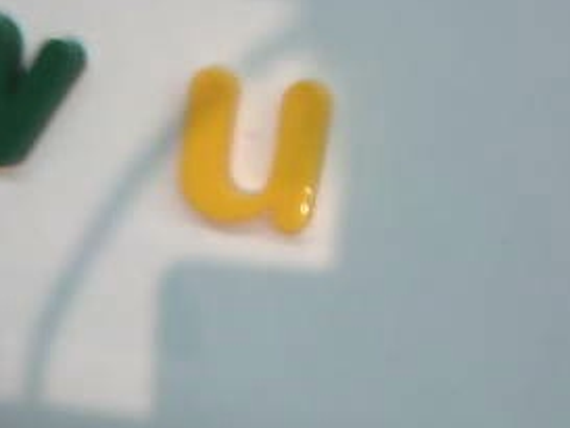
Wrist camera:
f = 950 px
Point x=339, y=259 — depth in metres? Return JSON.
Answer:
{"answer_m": 0.149}
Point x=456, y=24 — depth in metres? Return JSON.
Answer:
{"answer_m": 0.142}
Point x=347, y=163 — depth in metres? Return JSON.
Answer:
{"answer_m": 0.147}
